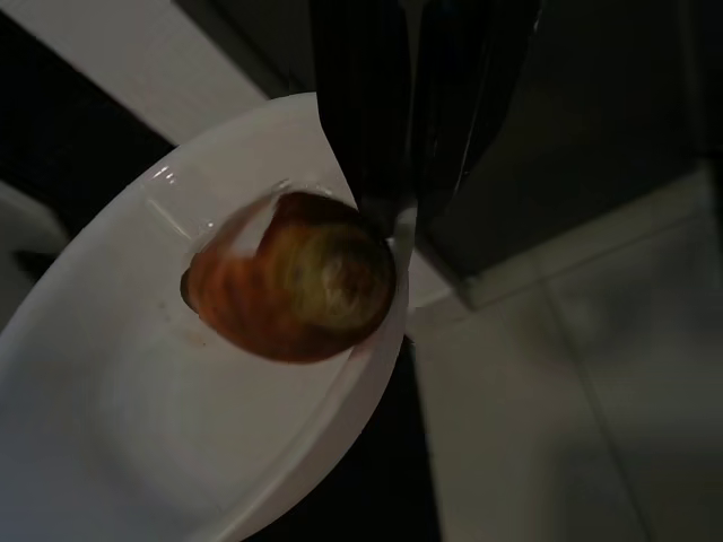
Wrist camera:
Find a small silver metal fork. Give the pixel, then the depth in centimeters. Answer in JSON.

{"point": null, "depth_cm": null}

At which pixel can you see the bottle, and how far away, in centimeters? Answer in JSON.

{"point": null, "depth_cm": null}

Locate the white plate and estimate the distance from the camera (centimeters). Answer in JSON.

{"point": [124, 418], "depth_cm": 17}

